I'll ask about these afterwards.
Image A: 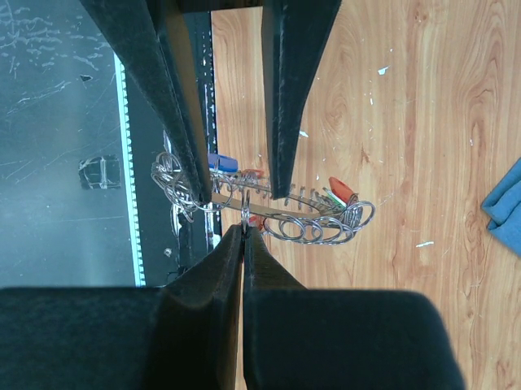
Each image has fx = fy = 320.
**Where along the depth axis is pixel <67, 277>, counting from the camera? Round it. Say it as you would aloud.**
Forty-six centimetres.

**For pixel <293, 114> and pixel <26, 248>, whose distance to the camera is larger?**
Pixel <26, 248>.

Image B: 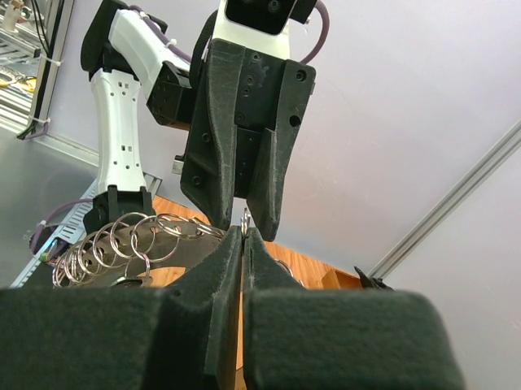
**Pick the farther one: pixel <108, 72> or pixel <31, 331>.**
Pixel <108, 72>.

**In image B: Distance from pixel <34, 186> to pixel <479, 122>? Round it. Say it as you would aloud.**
One hundred centimetres.

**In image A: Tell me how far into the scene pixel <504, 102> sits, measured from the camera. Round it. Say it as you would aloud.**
Forty-three centimetres.

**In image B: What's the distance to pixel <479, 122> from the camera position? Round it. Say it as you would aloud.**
Seventy-eight centimetres.

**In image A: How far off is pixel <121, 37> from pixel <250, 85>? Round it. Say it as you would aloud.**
Thirty-six centimetres.

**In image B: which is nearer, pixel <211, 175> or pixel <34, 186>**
Pixel <211, 175>.

